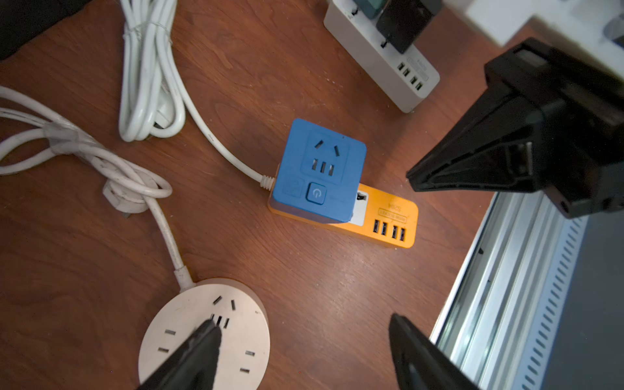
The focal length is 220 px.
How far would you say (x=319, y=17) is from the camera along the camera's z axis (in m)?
0.28

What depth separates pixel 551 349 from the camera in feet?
0.93

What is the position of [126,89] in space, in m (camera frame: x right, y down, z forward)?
(-0.164, -0.093, 0.197)

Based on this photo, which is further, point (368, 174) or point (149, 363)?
point (368, 174)

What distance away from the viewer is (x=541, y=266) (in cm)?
30.3

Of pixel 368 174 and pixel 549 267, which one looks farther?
pixel 549 267

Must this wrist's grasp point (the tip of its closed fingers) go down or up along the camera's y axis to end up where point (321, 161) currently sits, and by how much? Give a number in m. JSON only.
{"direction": "up", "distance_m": 0.076}

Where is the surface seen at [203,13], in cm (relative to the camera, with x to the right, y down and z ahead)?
(-11.8, -19.8, 24.8)

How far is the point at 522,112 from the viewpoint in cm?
12.7

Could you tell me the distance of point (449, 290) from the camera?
270 mm

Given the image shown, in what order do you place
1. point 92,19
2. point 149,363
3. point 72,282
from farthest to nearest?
1. point 92,19
2. point 72,282
3. point 149,363

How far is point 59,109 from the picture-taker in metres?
0.20

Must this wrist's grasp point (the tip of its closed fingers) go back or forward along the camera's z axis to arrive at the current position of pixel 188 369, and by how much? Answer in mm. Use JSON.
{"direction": "back", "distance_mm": 27}

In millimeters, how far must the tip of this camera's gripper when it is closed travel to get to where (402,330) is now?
38

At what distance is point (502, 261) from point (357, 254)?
211 mm

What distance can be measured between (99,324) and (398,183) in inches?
12.99

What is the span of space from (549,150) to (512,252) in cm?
23.1

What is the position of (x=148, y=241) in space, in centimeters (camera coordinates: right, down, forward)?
(-15.0, 3.7, 20.6)

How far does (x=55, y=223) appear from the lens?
0.632 feet

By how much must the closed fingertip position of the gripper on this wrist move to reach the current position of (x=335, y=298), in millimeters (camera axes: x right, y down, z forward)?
(30, 51, 143)

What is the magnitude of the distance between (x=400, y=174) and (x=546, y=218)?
24.2 cm

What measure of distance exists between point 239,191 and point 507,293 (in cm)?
36.0

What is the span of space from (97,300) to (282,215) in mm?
177

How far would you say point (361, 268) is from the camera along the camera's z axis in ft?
0.81

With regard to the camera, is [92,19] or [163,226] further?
[92,19]

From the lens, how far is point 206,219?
0.720 ft

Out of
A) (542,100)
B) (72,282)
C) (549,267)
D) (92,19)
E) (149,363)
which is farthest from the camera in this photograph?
(549,267)
